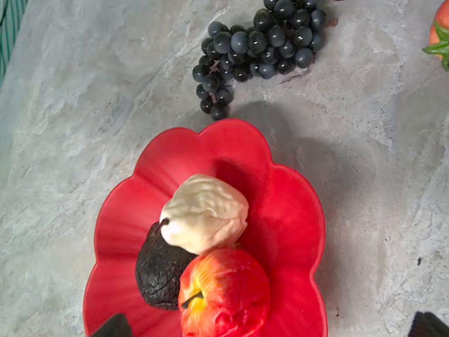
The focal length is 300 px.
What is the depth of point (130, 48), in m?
0.451
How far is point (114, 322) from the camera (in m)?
0.089
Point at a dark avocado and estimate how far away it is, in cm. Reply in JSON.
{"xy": [164, 259], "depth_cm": 26.9}
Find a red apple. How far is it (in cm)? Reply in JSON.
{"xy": [223, 299], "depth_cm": 21.8}
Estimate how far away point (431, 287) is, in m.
0.224
